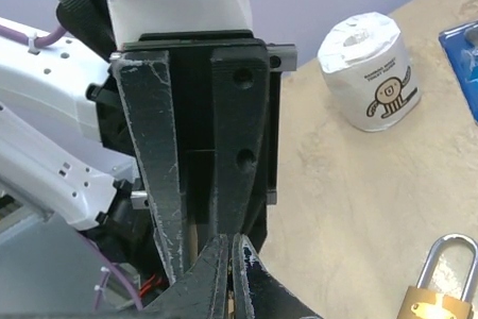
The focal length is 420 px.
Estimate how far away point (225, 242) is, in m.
0.134
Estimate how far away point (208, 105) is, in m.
0.170
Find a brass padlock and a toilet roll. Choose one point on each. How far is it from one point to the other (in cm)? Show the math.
Brass padlock: at (426, 307), depth ≈ 38.7 cm
Toilet roll: at (362, 57), depth ≈ 48.6 cm
Gap across the image ≈ 26.6 cm
Depth gap = 48.6 - 38.7 = 9.9 cm
Straight-line distance = √(gap across the image² + depth gap²) = √(26.6² + 9.9²) = 28.4 cm
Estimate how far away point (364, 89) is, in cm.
51.4
